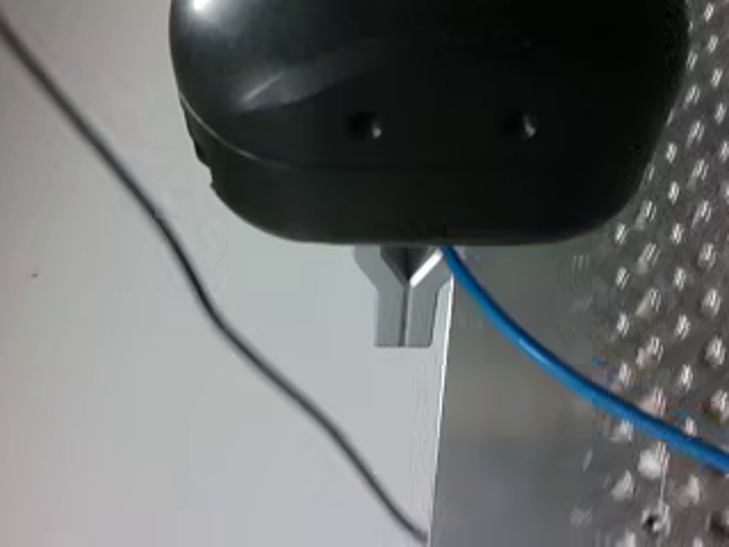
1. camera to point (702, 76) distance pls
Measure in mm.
~302 mm
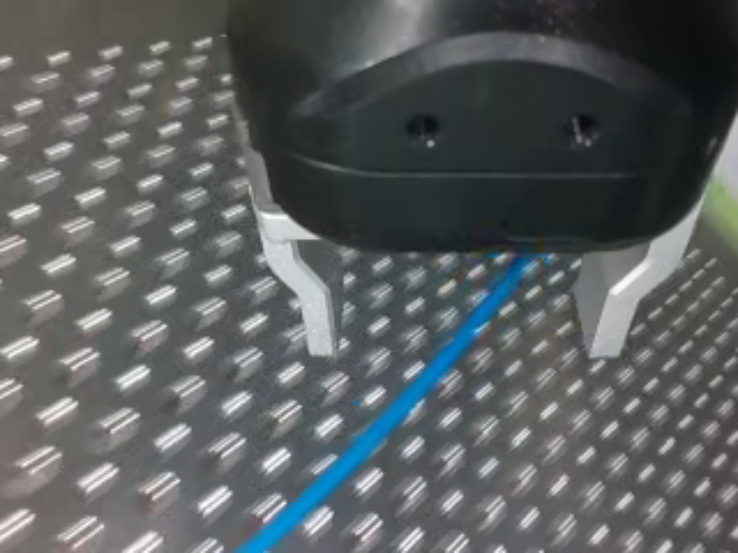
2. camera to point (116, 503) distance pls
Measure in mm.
~170 mm
